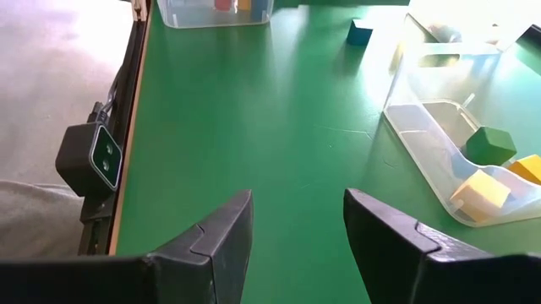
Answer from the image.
Query: Were the orange block at column 525, row 167 and the blue block at column 359, row 34 swapped, would the camera then see the orange block at column 525, row 167 to the right or left of the blue block at column 359, row 34?
[A] right
[B] left
Result: B
Query: If the camera faces along -z, as in OpenGL, which would have the larger z coordinate, the blue block at column 359, row 34 or the orange block at column 525, row 167?
[A] the orange block
[B] the blue block
Result: A
Query: From the camera's view, which side of the blue block at column 359, row 34 should I push, right or left, to slide it toward the orange block at column 525, row 167?
[A] left
[B] right
Result: A
Query: A laser rangefinder at the camera fires one pulse that strikes both the orange block at column 525, row 167 and the blue block at column 359, row 34. Does the reflection off the orange block at column 525, row 167 come back earlier?
[A] no
[B] yes
Result: B
